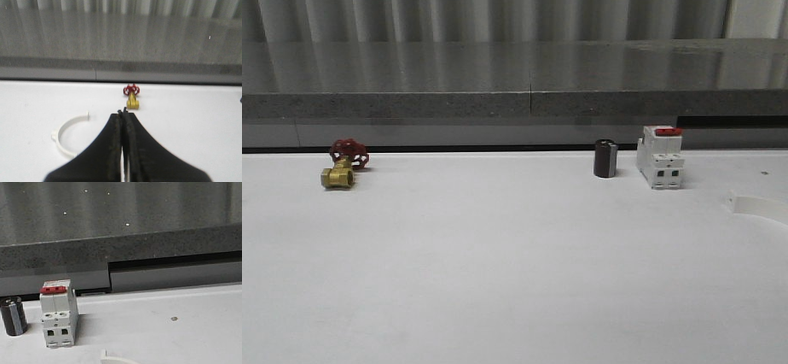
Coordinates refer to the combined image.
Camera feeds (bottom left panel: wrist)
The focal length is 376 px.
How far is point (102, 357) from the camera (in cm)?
41.7
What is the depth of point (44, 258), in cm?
55.8
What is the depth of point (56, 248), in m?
0.55
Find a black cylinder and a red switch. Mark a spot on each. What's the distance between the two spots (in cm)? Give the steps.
Black cylinder: pixel (12, 317), depth ≈ 49.9 cm
Red switch: pixel (58, 317), depth ≈ 45.7 cm
Offset in the image plane ≈ 6.5 cm
Depth offset = 49.9 − 45.7 = 4.2 cm
Straight-line distance = √(offset in the image plane² + depth offset²) = √(6.5² + 4.2²) = 7.7 cm
